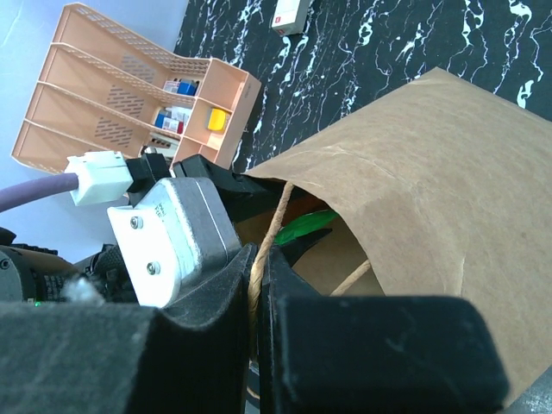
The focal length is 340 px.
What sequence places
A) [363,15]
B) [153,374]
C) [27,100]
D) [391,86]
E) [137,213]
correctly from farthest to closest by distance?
[27,100] → [363,15] → [391,86] → [137,213] → [153,374]

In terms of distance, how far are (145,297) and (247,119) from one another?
585mm

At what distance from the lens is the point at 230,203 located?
0.220 metres

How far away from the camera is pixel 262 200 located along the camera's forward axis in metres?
0.240

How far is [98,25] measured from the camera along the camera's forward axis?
2.298ft

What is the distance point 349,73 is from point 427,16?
13.9 cm

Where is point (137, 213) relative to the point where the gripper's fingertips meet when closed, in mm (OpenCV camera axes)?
(-57, -15, 8)

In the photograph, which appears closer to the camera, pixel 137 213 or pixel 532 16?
pixel 137 213

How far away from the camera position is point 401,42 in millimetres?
531

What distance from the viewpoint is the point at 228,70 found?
2.196 feet

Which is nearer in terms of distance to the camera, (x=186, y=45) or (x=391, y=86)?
(x=391, y=86)

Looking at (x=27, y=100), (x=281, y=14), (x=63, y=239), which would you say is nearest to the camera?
(x=281, y=14)

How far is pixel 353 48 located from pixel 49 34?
25.39 inches

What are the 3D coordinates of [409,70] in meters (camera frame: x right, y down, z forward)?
(0.203, -0.214, 0.515)

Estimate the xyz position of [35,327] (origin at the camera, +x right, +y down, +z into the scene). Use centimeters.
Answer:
(-2.3, 1.1, 3.2)

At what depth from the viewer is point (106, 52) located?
73.7 cm

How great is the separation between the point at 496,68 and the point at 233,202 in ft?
1.412

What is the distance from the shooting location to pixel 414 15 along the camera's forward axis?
1.730ft

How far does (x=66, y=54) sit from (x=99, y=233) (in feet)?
1.424

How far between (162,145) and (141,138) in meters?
0.093

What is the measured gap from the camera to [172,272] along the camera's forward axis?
0.475 feet

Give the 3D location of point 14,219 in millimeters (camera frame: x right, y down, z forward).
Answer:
(-580, 20, 741)

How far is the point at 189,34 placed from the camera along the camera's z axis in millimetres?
890

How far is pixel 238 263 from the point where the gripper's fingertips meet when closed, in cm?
3.8

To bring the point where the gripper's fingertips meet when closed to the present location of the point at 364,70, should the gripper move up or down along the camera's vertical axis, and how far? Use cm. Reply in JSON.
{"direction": "up", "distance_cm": 24.9}

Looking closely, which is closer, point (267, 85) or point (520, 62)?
point (520, 62)

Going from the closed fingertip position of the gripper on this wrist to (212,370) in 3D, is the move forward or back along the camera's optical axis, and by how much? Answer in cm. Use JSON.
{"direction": "back", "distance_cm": 10.1}
